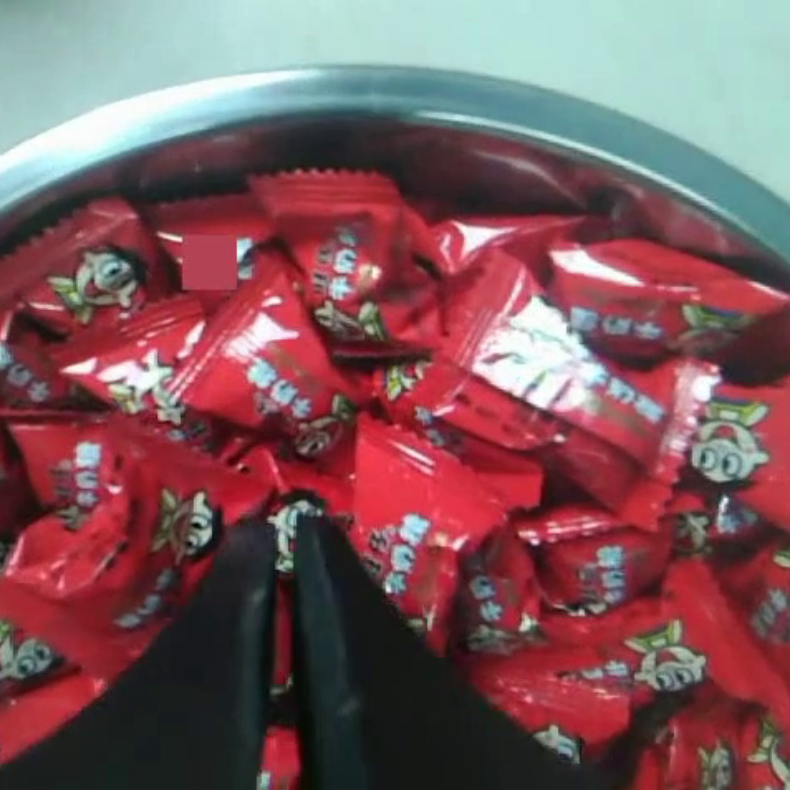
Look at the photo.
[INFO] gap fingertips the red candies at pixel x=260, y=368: 4.0cm
